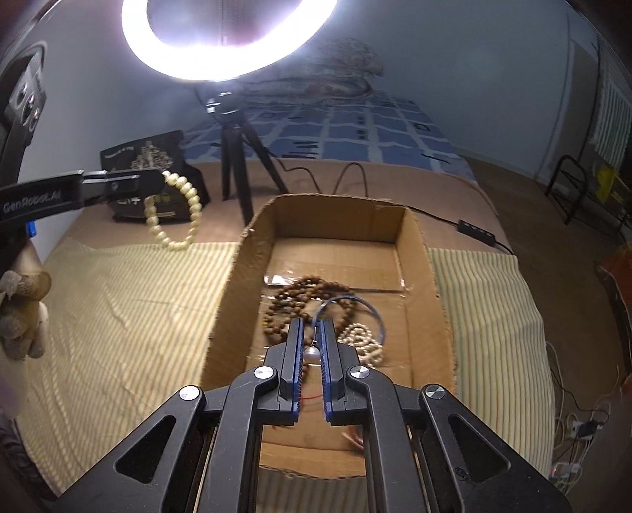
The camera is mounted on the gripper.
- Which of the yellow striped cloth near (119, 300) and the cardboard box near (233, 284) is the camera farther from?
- The yellow striped cloth
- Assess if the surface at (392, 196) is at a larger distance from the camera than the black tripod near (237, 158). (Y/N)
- Y
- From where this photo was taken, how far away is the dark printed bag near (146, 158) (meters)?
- 0.31 meters
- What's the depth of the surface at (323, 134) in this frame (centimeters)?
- 62 centimeters
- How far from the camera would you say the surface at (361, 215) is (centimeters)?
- 28 centimeters
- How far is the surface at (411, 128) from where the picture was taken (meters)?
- 0.70 meters
